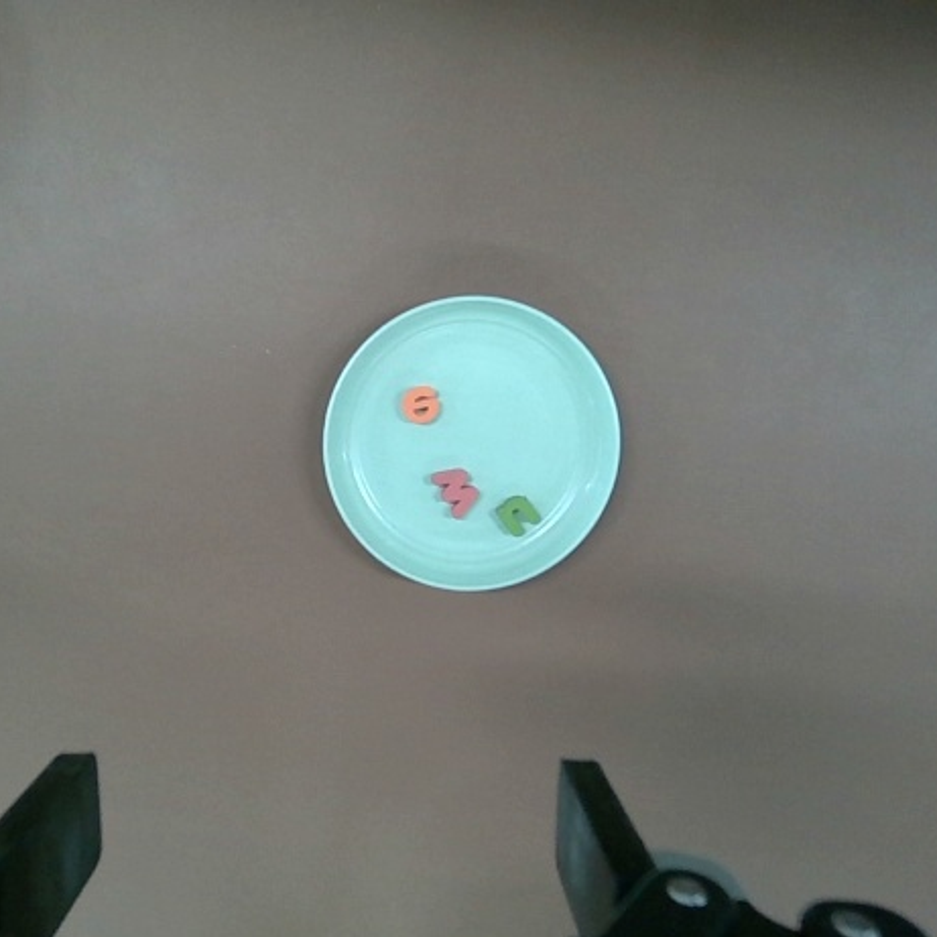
Give me the fingertip distance to the pale mint-green plate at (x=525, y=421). I need it in inches. Tell me briefly.

Around 16.0 inches, I'd say.

